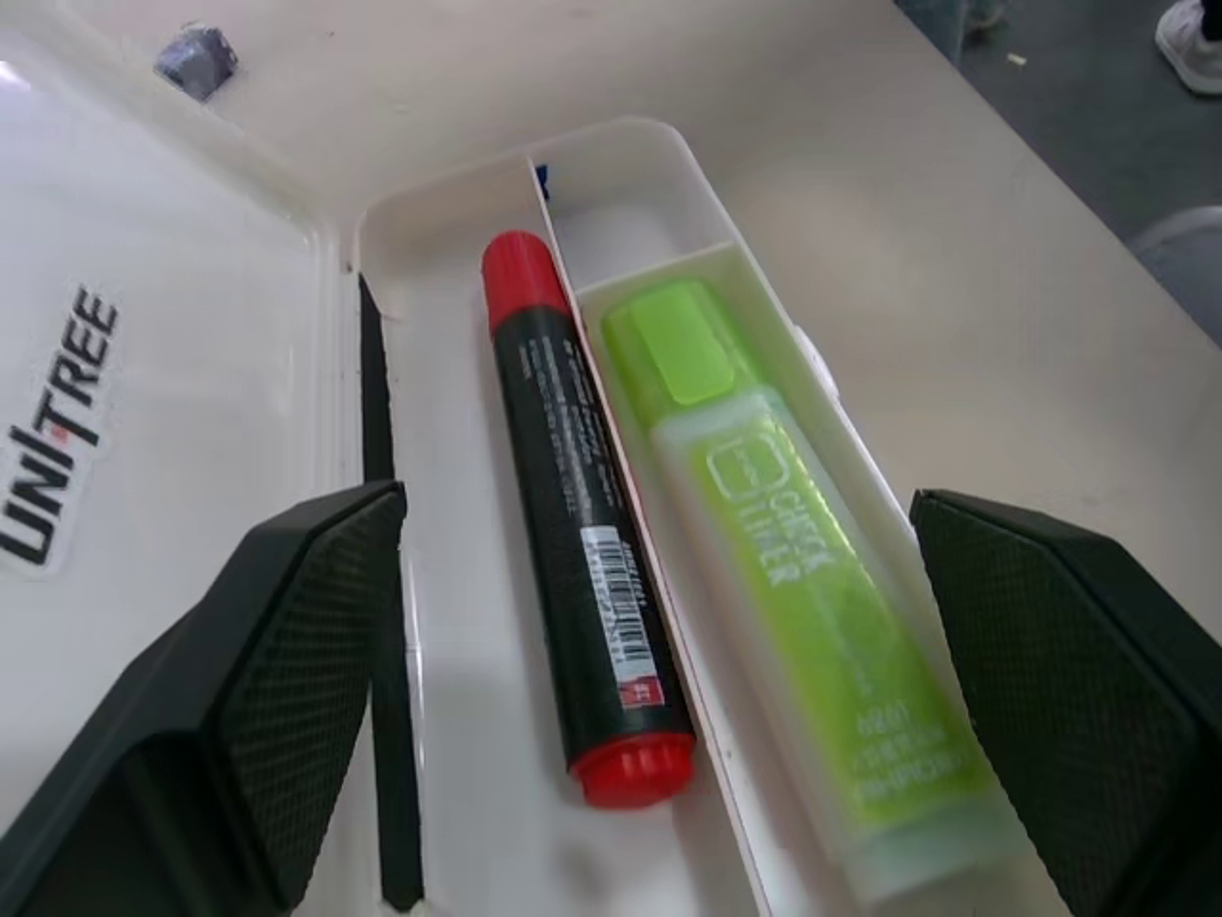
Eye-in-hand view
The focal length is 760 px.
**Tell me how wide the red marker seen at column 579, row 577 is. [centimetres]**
1.8 cm.

